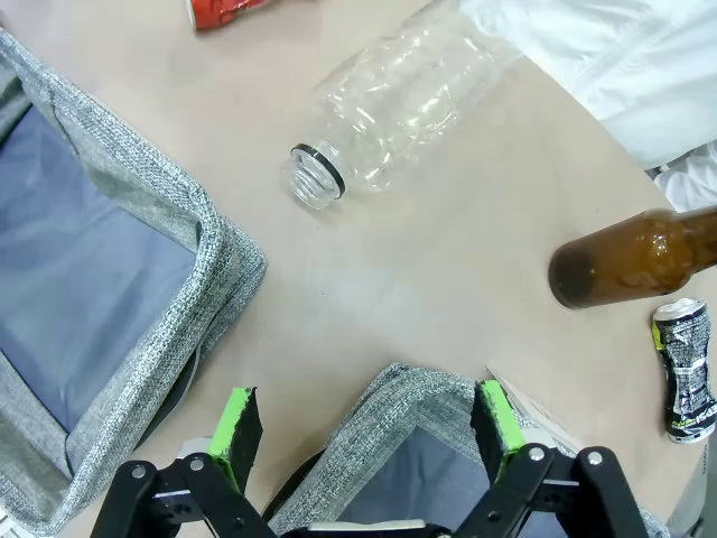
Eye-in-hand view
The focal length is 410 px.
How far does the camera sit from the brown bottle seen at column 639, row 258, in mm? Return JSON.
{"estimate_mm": 203}
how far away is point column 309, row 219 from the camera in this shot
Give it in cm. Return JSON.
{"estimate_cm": 27.2}
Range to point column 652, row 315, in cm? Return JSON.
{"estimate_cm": 30.6}
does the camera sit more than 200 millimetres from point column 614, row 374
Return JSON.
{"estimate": true}
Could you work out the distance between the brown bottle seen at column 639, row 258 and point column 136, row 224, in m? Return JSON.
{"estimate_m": 0.327}
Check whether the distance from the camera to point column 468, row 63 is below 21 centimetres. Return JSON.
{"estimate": false}
